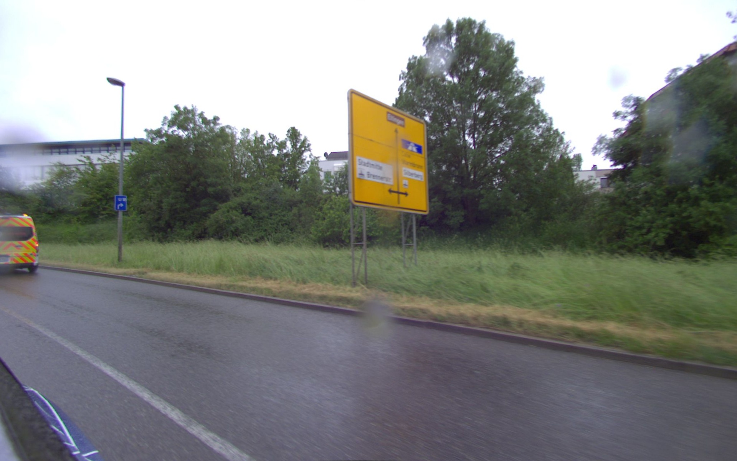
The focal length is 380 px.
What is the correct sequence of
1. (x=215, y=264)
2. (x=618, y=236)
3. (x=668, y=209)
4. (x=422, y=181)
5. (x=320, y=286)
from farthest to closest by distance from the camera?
(x=618, y=236) → (x=668, y=209) → (x=215, y=264) → (x=422, y=181) → (x=320, y=286)

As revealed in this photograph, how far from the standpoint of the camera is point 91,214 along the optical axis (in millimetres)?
38392

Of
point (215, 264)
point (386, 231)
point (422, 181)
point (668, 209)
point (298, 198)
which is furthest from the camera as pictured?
point (298, 198)

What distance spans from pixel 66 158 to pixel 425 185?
64.2 metres

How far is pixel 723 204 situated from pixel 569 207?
427 inches

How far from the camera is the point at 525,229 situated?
21.2 metres

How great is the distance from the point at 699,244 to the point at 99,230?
41.5 m

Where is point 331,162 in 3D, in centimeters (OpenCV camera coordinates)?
(-468, -974, 5727)

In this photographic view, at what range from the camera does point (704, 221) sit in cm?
1332

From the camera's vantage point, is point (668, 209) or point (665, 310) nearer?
point (665, 310)

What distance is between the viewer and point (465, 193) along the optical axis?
842 inches

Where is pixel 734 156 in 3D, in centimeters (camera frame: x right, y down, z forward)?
(1323, -251, 1363)

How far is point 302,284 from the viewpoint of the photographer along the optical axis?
30.6ft

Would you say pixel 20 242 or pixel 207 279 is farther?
pixel 20 242

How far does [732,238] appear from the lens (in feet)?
43.1

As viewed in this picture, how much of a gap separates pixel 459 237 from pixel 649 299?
1683 centimetres

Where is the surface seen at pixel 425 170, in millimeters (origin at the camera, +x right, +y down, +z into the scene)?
(1694, -1517, 10263)

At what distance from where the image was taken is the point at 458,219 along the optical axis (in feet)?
70.7

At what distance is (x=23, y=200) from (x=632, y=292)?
51.9 metres

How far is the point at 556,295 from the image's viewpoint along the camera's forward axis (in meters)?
6.03

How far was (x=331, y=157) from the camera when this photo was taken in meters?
60.8

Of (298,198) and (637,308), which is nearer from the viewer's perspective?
(637,308)

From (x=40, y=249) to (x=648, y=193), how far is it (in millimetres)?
26249
